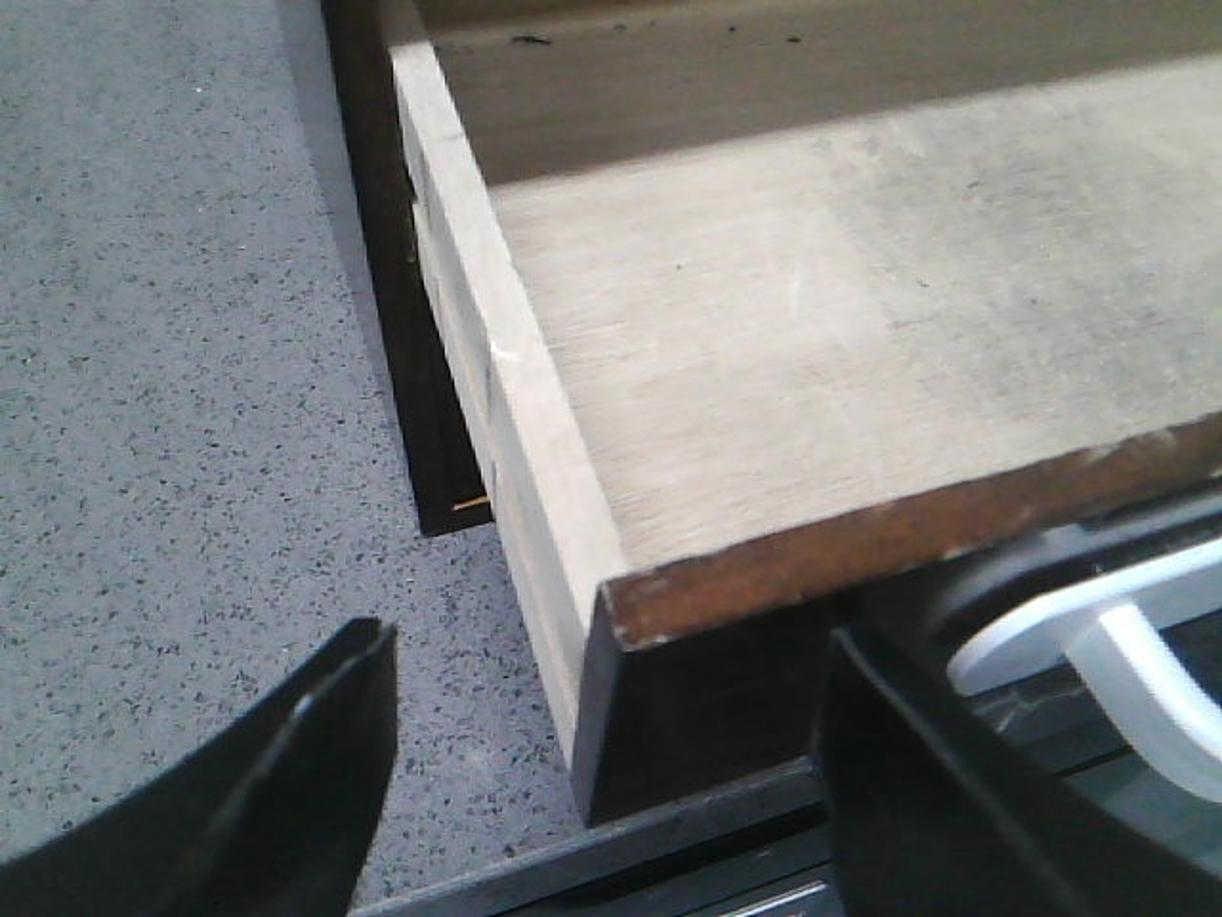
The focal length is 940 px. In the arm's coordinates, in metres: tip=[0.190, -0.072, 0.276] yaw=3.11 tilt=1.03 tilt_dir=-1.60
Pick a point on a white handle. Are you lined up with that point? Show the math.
White handle: pixel (1127, 652)
Where the gripper would land if it went straight down: (609, 688)
Offset right in the picture ≈ 0.074 m
Offset up in the picture ≈ 0.013 m
Picture right, in the arm's axes = (cos(yaw), sin(yaw)) = (cos(3.11), sin(3.11)) = (-1.000, 0.032)
Picture up, in the arm's axes = (-sin(yaw), cos(yaw)) = (-0.032, -1.000)
Move = offset right × picture right + offset up × picture up = 0.074 × (-1.000, 0.032) + 0.013 × (-0.032, -1.000) = (-0.074, -0.011) m
Target = tip + move = (0.190, -0.072) + (-0.074, -0.011) = (0.116, -0.083) m
Length of the move = √((-0.074)² + (-0.011)²) = 0.075 m
Lined up (within 0.02 m)? 0.075 ≥ 0.02, so no
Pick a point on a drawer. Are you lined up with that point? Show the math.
Drawer: pixel (802, 344)
Where the gripper would land if it went straight down: (609, 688)
Offset right in the picture ≈ 0.049 m
Offset up in the picture ≈ 0.118 m
Picture right, in the arm's axes = (cos(yaw), sin(yaw)) = (cos(3.11), sin(3.11)) = (-1.000, 0.032)
Picture up, in the arm's axes = (-sin(yaw), cos(yaw)) = (-0.032, -1.000)
Move = offset right × picture right + offset up × picture up = 0.049 × (-1.000, 0.032) + 0.118 × (-0.032, -1.000) = (-0.053, -0.116) m
Target = tip + move = (0.190, -0.072) + (-0.053, -0.116) = (0.137, -0.188) m
Length of the move = √((-0.053)² + (-0.116)²) = 0.128 m
Lined up (within 0.02 m)? 0.128 ≥ 0.02, so no
